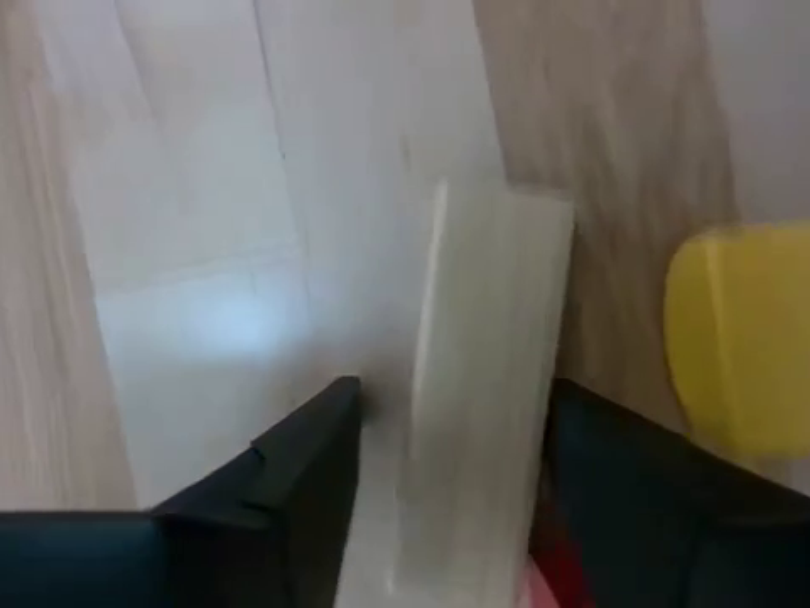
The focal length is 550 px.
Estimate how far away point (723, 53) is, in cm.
10.8
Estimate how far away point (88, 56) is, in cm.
10.5
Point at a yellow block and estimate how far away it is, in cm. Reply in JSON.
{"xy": [782, 357], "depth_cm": 8.8}
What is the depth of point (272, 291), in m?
0.108
